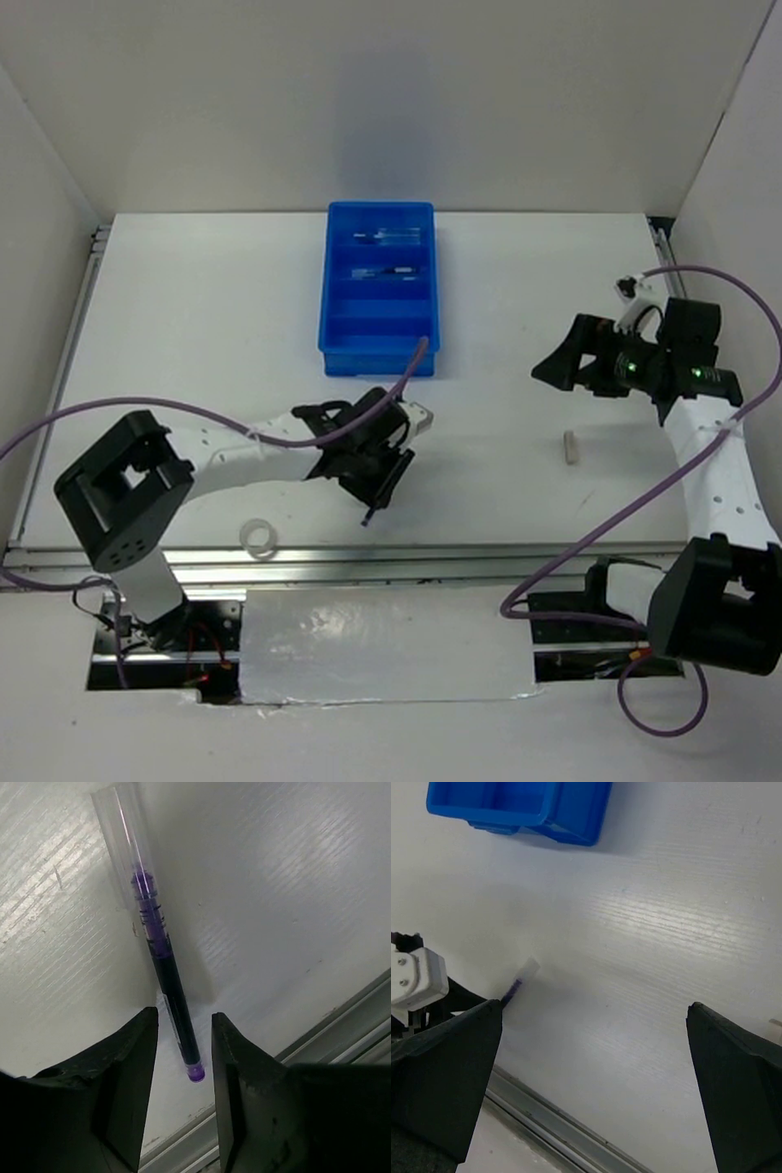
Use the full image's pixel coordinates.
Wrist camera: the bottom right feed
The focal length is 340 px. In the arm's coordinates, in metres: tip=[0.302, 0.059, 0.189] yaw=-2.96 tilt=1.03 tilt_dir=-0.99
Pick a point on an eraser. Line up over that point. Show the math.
Eraser: at (778, 1029)
Going straight down, the gripper lands at: (708, 994)
Offset right in the image ~ 0.057 m
Offset up in the image ~ -0.026 m
Image right, in the arm's axes = (cos(yaw), sin(yaw)) = (cos(-2.96), sin(-2.96)) = (-0.984, -0.181)
Image up, in the arm's axes = (-sin(yaw), cos(yaw)) = (0.181, -0.984)
Move = offset right * image right + offset up * image up = 0.057 * (-0.984, -0.181) + (-0.026) * (0.181, -0.984) = (-0.061, 0.015) m
New position = tip + move = (0.302, 0.059) + (-0.061, 0.015) = (0.241, 0.074) m
Length of the move = sqrt((-0.061)**2 + 0.015**2) = 0.063 m
Lined up to begin with (within 0.02 m)? 0.063 >= 0.02, so no
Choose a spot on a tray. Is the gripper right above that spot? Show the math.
Tray: at (522, 792)
Going straight down, the gripper lands at: (708, 994)
Offset right in the image ~ -0.226 m
Offset up in the image ~ 0.245 m
Image right, in the arm's axes = (cos(yaw), sin(yaw)) = (cos(-2.96), sin(-2.96)) = (-0.984, -0.181)
Image up, in the arm's axes = (-sin(yaw), cos(yaw)) = (0.181, -0.984)
Move = offset right * image right + offset up * image up = -0.226 * (-0.984, -0.181) + 0.245 * (0.181, -0.984) = (0.267, -0.200) m
New position = tip + move = (0.302, 0.059) + (0.267, -0.200) = (0.569, -0.141) m
Length of the move = sqrt(0.267**2 + (-0.200)**2) = 0.334 m
Lined up (within 0.02 m)? 0.334 >= 0.02, so no
